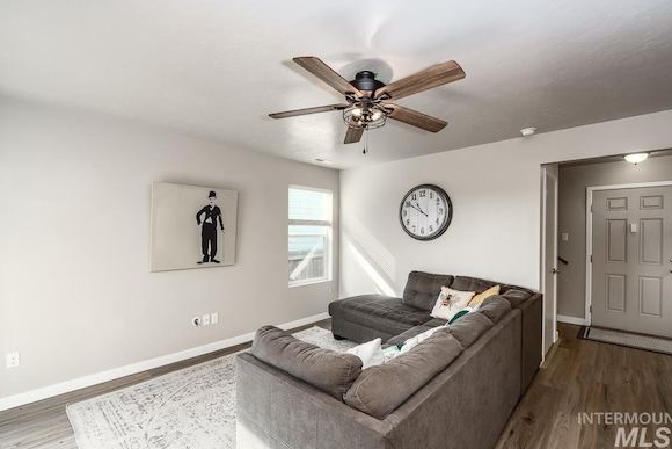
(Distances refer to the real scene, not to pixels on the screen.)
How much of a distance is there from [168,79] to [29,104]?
147 centimetres

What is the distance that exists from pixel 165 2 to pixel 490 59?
5.82 feet

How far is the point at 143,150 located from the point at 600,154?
4.50 m

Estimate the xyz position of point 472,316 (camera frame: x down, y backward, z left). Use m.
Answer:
(0.62, -2.09, -0.93)

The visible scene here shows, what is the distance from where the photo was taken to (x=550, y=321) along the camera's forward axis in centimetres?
365

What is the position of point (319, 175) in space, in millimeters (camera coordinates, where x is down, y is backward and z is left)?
(-770, -5044, 260)

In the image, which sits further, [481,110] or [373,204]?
[373,204]

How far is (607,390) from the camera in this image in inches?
106

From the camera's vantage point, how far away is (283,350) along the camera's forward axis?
1.56 m

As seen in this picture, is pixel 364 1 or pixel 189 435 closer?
pixel 364 1

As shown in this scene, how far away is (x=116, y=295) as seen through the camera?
3093mm

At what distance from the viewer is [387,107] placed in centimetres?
198

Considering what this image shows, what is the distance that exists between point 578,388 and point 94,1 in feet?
14.3

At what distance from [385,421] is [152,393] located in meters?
2.52

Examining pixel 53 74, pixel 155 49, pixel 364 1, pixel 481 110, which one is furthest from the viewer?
pixel 481 110

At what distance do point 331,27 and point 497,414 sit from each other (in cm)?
257

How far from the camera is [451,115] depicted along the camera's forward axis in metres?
2.80

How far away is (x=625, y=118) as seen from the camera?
2.81m

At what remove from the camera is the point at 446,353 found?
1576 millimetres

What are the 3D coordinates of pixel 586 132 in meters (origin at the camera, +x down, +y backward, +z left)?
(-0.89, -3.01, -2.45)

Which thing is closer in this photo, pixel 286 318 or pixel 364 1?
pixel 364 1

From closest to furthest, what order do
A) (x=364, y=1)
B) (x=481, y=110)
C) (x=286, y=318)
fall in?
(x=364, y=1)
(x=481, y=110)
(x=286, y=318)

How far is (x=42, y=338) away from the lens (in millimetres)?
2726
